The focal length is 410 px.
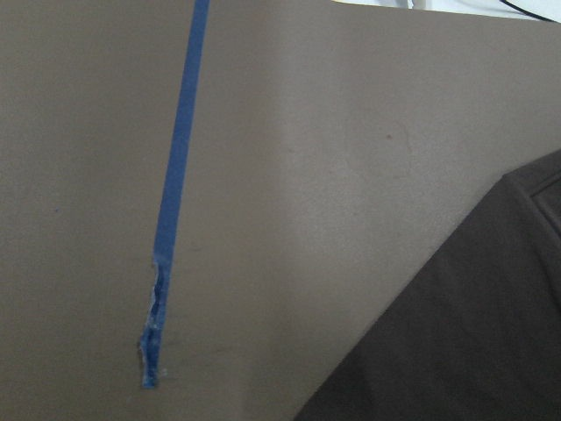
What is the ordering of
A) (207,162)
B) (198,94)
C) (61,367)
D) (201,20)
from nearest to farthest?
(61,367)
(207,162)
(198,94)
(201,20)

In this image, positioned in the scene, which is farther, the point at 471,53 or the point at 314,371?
the point at 471,53

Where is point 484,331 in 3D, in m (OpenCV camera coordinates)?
(0.098, 0.057, 0.196)

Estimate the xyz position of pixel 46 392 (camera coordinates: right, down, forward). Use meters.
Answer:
(-0.098, 0.075, 0.170)

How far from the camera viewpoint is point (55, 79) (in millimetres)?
244

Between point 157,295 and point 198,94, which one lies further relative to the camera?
point 198,94

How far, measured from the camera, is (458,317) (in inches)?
7.80

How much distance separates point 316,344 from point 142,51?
0.675 ft

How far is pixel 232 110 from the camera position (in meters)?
0.243

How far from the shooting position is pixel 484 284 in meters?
0.207

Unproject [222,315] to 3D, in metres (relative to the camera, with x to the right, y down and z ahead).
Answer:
(-0.027, 0.048, 0.190)

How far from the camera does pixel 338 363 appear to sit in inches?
7.26

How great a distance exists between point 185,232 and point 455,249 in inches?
5.53

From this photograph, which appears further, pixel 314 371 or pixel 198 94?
pixel 198 94

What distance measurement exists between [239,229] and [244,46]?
0.430ft

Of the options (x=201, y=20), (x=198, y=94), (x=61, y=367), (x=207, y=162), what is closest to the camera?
(x=61, y=367)

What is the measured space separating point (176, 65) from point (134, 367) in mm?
178

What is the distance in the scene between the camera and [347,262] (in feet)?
0.676

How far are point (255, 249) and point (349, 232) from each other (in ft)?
0.164

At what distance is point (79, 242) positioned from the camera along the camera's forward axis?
200mm

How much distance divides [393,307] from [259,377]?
7.2 centimetres

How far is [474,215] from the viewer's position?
0.224m

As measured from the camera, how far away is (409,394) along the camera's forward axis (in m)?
0.181
